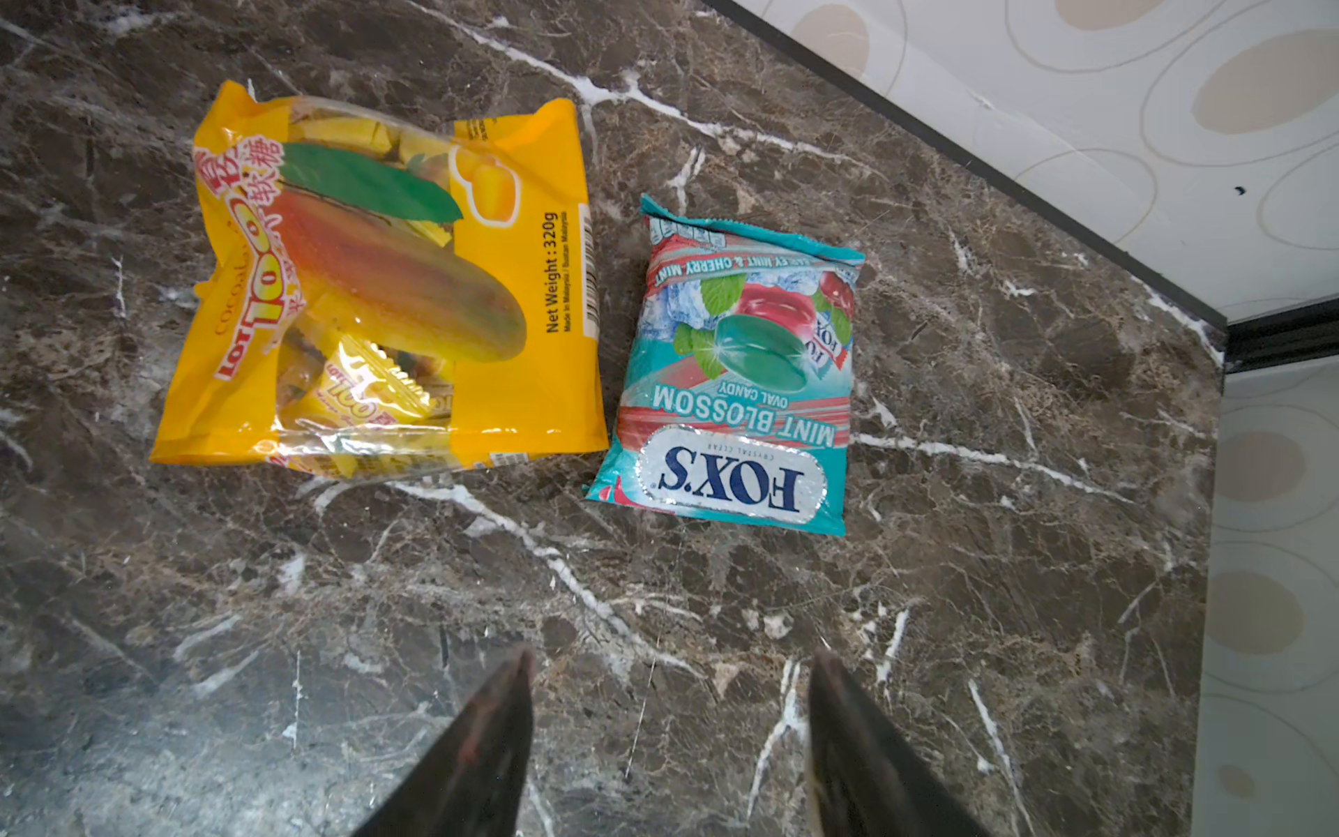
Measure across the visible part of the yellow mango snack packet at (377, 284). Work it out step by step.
Actual span ~ 14.5 cm
Edge pixels: (212, 276), (595, 296)
Span in the image = sqrt((595 - 212)**2 + (296 - 276)**2) = 384 px
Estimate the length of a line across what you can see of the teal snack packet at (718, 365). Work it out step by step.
Actual span ~ 11.4 cm
Edge pixels: (631, 350), (850, 390)
Span in the image = sqrt((850 - 631)**2 + (390 - 350)**2) = 223 px
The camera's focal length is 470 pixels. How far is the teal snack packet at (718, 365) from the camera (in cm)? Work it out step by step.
Depth = focal length * actual span / span in the image = 470 * 11.4 / 223 = 24.0 cm
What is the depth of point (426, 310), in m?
0.160
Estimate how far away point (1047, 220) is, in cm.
33.9
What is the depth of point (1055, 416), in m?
0.313
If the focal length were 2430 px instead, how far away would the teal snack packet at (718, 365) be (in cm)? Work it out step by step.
Depth = focal length * actual span / span in the image = 2430 * 11.4 / 223 = 124.2 cm
